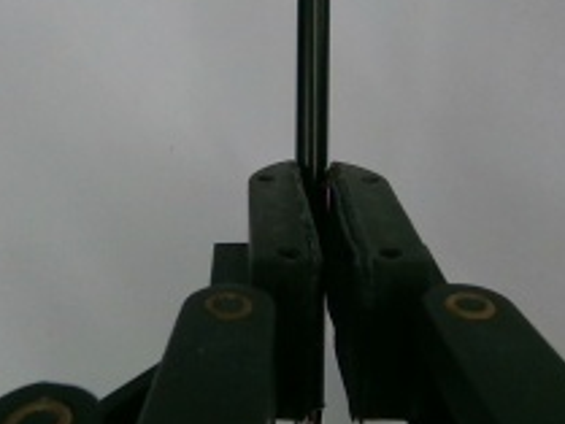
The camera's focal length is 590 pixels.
In this image, the depth of the thin black stick at (312, 14) is roughly 8.5 cm.
In this image, the depth of the spot at pixel (14, 176) is roughly 15.9 cm.
In this image, the depth of the spot at pixel (236, 68) is roughly 15.8 cm.
In this image, the depth of the spot at pixel (190, 6) is roughly 16.0 cm.
In this image, the depth of the spot at pixel (436, 1) is roughly 15.8 cm.
In this image, the depth of the spot at pixel (160, 12) is roughly 16.0 cm.
The depth of the spot at pixel (290, 255) is 7.7 cm.
